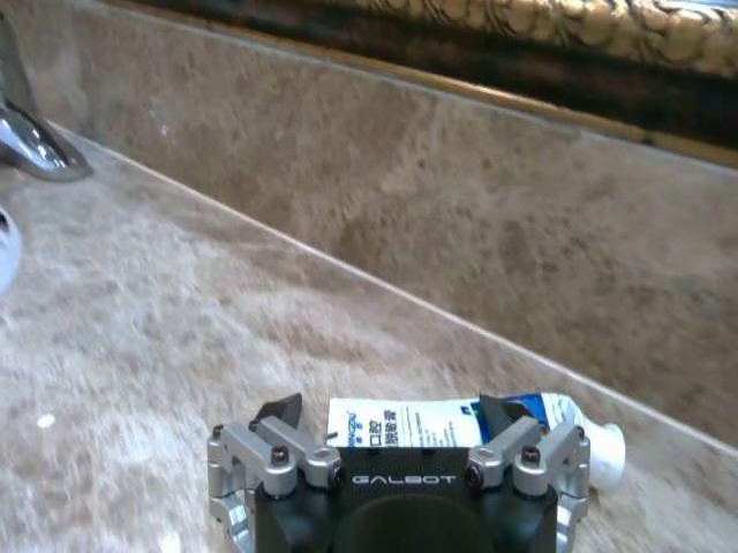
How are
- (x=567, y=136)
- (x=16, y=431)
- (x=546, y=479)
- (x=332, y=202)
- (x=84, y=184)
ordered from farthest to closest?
(x=84, y=184) > (x=332, y=202) > (x=567, y=136) > (x=16, y=431) > (x=546, y=479)

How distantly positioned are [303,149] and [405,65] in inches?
3.95

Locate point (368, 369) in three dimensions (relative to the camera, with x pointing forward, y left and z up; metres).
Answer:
(0.241, 0.002, -0.041)

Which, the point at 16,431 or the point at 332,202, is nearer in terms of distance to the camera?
the point at 16,431

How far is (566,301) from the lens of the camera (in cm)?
24.4

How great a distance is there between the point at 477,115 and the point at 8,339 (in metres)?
0.31

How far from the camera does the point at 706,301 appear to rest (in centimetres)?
21.0

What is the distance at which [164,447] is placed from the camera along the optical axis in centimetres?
18.6

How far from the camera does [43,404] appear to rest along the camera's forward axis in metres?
0.20

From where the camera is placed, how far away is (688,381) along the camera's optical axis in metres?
0.22

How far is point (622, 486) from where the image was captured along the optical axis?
7.83 inches

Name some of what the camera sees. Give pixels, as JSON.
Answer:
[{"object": "white-and-blue tube", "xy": [461, 423]}]

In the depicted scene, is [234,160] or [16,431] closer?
[16,431]

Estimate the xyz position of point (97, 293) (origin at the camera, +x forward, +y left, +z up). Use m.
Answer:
(0.264, 0.195, -0.005)

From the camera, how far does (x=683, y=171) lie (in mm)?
202

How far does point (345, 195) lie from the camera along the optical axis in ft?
1.00

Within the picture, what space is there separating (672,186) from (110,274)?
37.4cm

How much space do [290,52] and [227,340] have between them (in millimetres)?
177
